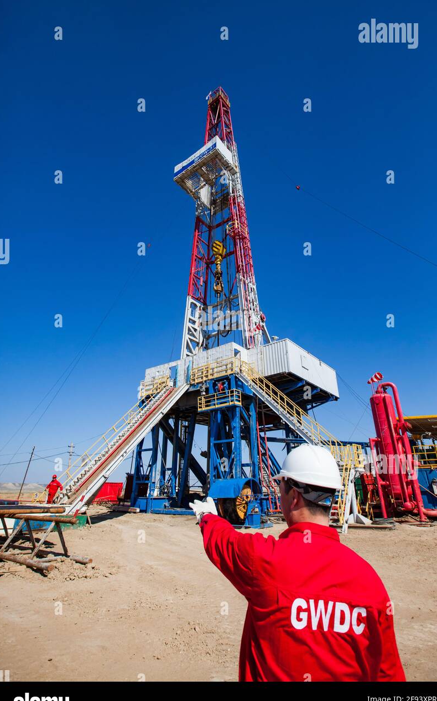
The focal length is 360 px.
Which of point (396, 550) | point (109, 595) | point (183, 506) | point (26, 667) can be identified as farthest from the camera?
point (183, 506)

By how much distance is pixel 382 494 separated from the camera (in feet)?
50.4

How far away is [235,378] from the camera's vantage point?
18361mm

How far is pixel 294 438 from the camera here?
2030 centimetres

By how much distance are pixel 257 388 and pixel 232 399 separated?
1.34 m

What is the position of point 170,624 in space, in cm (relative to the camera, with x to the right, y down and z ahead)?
(-67, 384, 506)

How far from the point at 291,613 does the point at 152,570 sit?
7908mm

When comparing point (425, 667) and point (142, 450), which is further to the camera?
point (142, 450)

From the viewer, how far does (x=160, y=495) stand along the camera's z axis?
67.9 ft

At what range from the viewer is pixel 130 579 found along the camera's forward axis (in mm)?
7405

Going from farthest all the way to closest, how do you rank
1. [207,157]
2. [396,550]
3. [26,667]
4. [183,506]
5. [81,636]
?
[207,157] > [183,506] > [396,550] > [81,636] > [26,667]

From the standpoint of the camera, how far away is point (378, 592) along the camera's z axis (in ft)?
4.90

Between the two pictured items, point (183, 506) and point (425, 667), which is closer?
point (425, 667)

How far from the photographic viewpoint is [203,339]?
24.5m

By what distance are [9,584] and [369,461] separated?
48.3 ft

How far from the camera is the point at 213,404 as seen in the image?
60.7 feet

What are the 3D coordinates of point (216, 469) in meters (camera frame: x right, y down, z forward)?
(-0.08, 5.91, 17.94)

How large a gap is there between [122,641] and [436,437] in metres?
24.0

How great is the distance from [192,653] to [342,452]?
11528 millimetres

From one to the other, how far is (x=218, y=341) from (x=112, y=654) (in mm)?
20838

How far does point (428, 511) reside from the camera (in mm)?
15232

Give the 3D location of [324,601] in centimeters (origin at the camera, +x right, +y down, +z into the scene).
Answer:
(43, 102, 146)

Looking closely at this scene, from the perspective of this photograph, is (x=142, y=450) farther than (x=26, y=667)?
Yes
